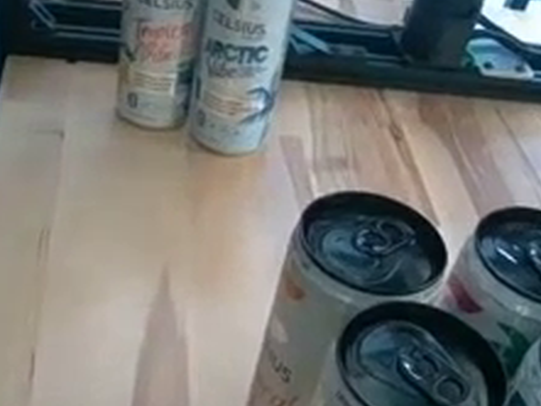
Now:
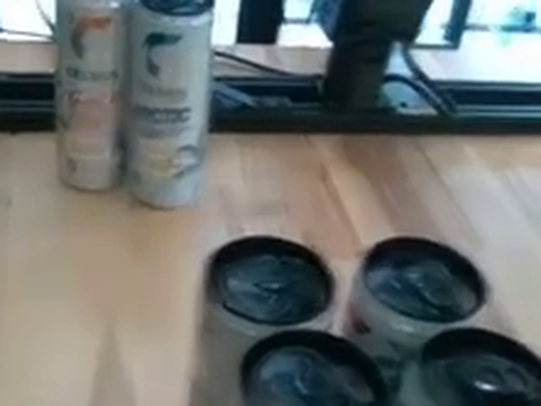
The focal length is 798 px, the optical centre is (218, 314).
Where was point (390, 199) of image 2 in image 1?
[466, 164]
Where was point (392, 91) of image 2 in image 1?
[478, 50]
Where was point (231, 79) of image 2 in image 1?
[303, 22]
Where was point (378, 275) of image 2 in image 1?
[491, 247]
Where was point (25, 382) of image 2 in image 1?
[71, 328]
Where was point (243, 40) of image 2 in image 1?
out of view
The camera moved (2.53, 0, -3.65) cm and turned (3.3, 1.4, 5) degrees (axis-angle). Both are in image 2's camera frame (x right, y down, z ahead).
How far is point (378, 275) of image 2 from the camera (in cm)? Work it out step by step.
Same point in image 1: (491, 247)
Lens distortion: small
Without the rotation = (491, 247) rotated by (-3.3, -1.4, -5) degrees = (464, 271)
Parallax in x = 464 - 378 = 86 px
Pixels from centre = 464 - 218 = 246 px
Depth = (focal length · move right - pixels from centre · move ahead) / parallax = (798 · 2.53 - 246 · (-3.65)) / 86 = (2018.94 - (-897.9)) / 86 = 2916.84 / 86 = 33.9 cm
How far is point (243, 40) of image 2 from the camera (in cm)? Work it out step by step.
Same point in image 1: out of view, so can't triangulate
Estimated depth ≈ 116.7 cm
